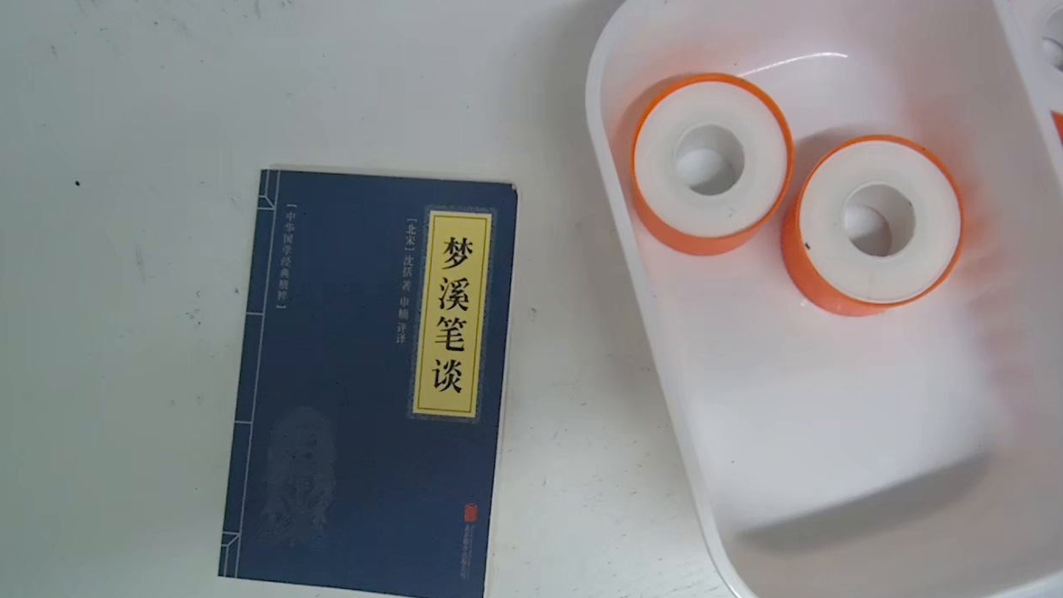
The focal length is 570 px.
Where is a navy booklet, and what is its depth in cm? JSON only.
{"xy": [370, 389], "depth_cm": 27.0}
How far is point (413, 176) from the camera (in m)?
0.286
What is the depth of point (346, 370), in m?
0.271
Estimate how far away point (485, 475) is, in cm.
26.2
